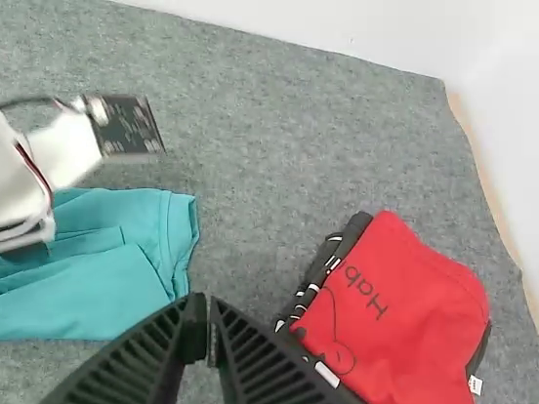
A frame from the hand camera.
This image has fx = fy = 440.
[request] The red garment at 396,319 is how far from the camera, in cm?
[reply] Its depth is about 36.6 cm.
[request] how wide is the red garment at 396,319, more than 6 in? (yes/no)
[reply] no
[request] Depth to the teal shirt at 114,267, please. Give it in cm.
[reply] It's about 33.9 cm away.
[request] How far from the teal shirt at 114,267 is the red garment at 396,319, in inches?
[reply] Approximately 9.2 in.
